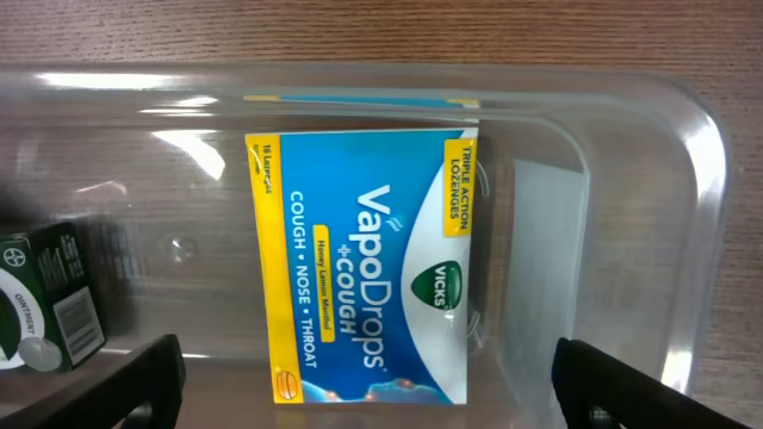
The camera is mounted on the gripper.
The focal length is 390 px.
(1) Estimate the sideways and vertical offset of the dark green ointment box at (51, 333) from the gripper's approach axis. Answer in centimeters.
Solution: left: 14.0; down: 4.4
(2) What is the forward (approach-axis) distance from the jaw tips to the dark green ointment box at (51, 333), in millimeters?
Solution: 55
